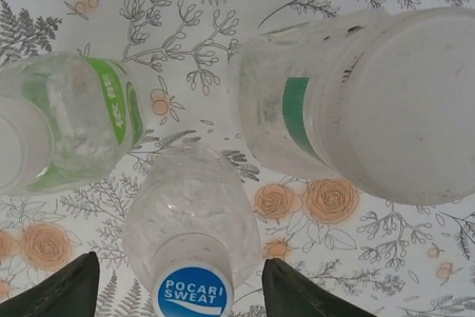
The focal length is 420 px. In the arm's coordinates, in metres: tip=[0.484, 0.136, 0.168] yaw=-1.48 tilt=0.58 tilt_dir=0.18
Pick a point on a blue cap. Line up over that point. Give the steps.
Blue cap: at (192, 295)
Spot straight below the gripper: (180, 264)
Gap right in the picture ~ 0.006 m
Gap up in the picture ~ -0.006 m
Picture right, in the arm's axes = (cos(yaw), sin(yaw)) = (cos(-1.48), sin(-1.48)) = (0.091, -0.996)
Picture up, in the arm's axes = (-sin(yaw), cos(yaw)) = (0.996, 0.091)
Move = gap right * picture right + gap up * picture up = 0.006 * (0.091, -0.996) + (-0.006) * (0.996, 0.091) = (-0.005, -0.007) m
Goal = tip + move = (0.484, 0.136) + (-0.005, -0.007) = (0.479, 0.129) m
Length of the move = sqrt((-0.005)**2 + (-0.007)**2) = 0.009 m
Lined up before moving (within 0.02 m)? 0.009 < 0.02, so yes
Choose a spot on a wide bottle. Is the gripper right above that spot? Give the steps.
Wide bottle: at (289, 97)
Spot straight below the gripper: (180, 264)
Gap right in the picture ~ 0.035 m
Gap up in the picture ~ 0.059 m
Picture right, in the arm's axes = (cos(yaw), sin(yaw)) = (cos(-1.48), sin(-1.48)) = (0.091, -0.996)
Picture up, in the arm's axes = (-sin(yaw), cos(yaw)) = (0.996, 0.091)
Move = gap right * picture right + gap up * picture up = 0.035 * (0.091, -0.996) + 0.059 * (0.996, 0.091) = (0.062, -0.029) m
Goal = tip + move = (0.484, 0.136) + (0.062, -0.029) = (0.546, 0.107) m
Length of the move = sqrt(0.062**2 + (-0.029)**2) = 0.068 m
Lined up (within 0.02 m)? 0.068 >= 0.02, so no
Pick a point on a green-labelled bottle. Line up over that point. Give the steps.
Green-labelled bottle: at (83, 118)
Spot straight below the gripper: (180, 264)
Gap right in the picture ~ -0.043 m
Gap up in the picture ~ 0.049 m
Picture right, in the arm's axes = (cos(yaw), sin(yaw)) = (cos(-1.48), sin(-1.48)) = (0.091, -0.996)
Picture up, in the arm's axes = (-sin(yaw), cos(yaw)) = (0.996, 0.091)
Move = gap right * picture right + gap up * picture up = -0.043 * (0.091, -0.996) + 0.049 * (0.996, 0.091) = (0.045, 0.047) m
Goal = tip + move = (0.484, 0.136) + (0.045, 0.047) = (0.529, 0.183) m
Length of the move = sqrt(0.045**2 + 0.047**2) = 0.065 m
Lined up before moving (within 0.02 m)? 0.065 >= 0.02, so no
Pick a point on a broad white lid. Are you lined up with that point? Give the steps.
Broad white lid: at (431, 102)
Spot straight below the gripper: (180, 264)
Gap right in the picture ~ 0.053 m
Gap up in the picture ~ 0.059 m
Picture right, in the arm's axes = (cos(yaw), sin(yaw)) = (cos(-1.48), sin(-1.48)) = (0.091, -0.996)
Picture up, in the arm's axes = (-sin(yaw), cos(yaw)) = (0.996, 0.091)
Move = gap right * picture right + gap up * picture up = 0.053 * (0.091, -0.996) + 0.059 * (0.996, 0.091) = (0.064, -0.047) m
Goal = tip + move = (0.484, 0.136) + (0.064, -0.047) = (0.548, 0.089) m
Length of the move = sqrt(0.064**2 + (-0.047)**2) = 0.079 m
Lined up (within 0.02 m)? 0.079 >= 0.02, so no
